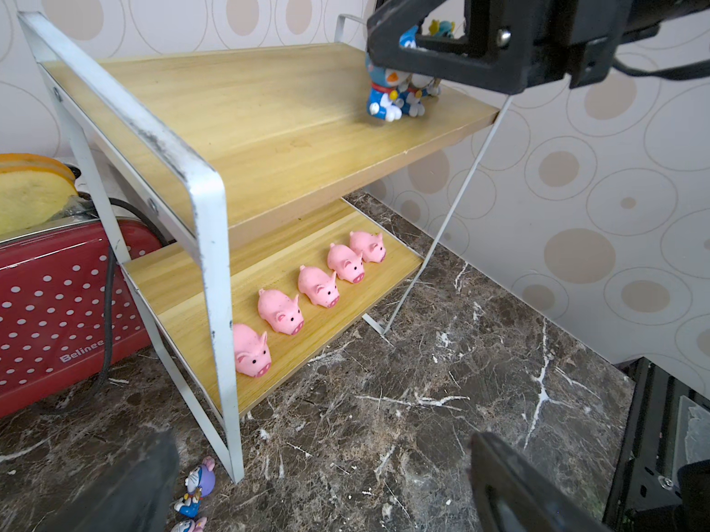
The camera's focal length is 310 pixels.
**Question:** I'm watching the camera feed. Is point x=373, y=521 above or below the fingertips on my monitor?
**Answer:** Point x=373, y=521 appears below the fingertips in the shot.

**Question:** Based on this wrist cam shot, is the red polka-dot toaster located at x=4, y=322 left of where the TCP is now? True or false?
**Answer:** true

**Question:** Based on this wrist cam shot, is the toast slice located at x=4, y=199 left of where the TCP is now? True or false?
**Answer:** true

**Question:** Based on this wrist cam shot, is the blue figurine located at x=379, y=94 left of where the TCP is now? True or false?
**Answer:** false

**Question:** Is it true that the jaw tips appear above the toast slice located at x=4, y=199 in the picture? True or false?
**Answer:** False.

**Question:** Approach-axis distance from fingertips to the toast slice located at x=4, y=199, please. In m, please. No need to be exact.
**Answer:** 0.22 m along the approach axis.

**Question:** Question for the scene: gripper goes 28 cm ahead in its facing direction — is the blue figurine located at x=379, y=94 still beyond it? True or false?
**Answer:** false

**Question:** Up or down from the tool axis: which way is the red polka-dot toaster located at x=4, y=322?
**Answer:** It's down in the gripper's frame.

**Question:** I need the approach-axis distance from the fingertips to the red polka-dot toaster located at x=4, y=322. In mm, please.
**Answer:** The red polka-dot toaster located at x=4, y=322: 177 mm.

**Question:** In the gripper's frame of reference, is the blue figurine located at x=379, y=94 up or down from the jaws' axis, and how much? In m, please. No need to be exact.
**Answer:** Move 0.09 m up.

